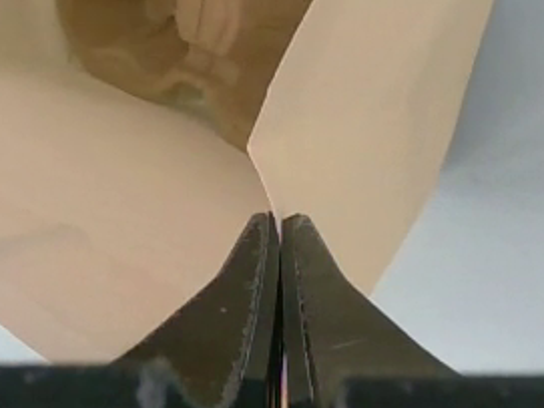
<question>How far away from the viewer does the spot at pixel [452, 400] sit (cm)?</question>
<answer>3.4cm.</answer>
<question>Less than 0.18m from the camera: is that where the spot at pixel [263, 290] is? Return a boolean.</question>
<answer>True</answer>
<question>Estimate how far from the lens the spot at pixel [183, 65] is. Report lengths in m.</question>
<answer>0.370m.</answer>
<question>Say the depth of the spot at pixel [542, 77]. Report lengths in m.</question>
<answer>0.393m.</answer>
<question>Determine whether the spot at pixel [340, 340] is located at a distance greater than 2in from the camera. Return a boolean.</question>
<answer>True</answer>
